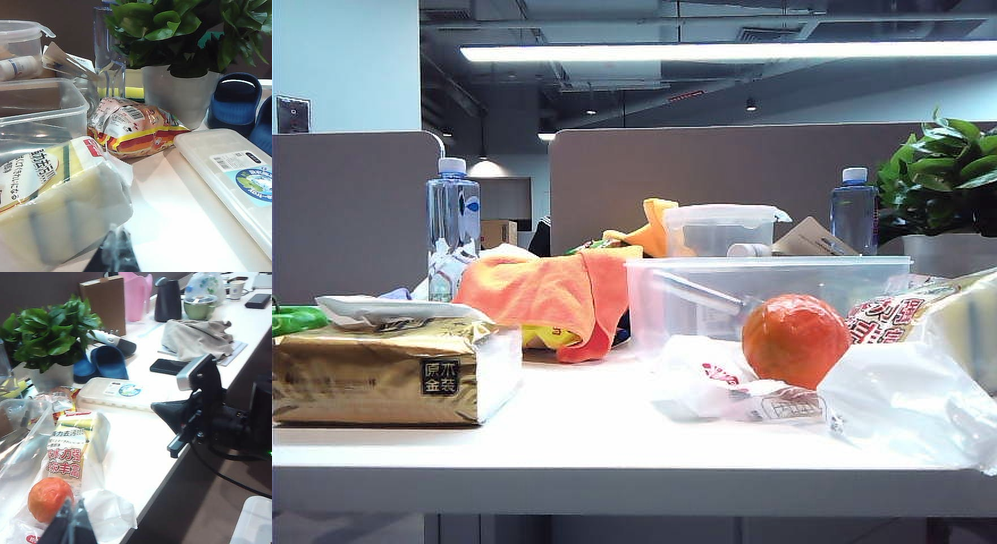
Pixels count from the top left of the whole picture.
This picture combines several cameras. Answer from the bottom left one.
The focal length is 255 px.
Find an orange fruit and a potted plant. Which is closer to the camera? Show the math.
Orange fruit: pixel (49, 498), depth ≈ 43.9 cm
Potted plant: pixel (52, 332), depth ≈ 64.2 cm
Compare the depths: 43.9 < 64.2
Closer to the camera: orange fruit
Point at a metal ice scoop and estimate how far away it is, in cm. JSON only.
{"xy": [0, 449], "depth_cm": 57.1}
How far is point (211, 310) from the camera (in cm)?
117.8
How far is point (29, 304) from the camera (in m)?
0.93
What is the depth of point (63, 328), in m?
0.64
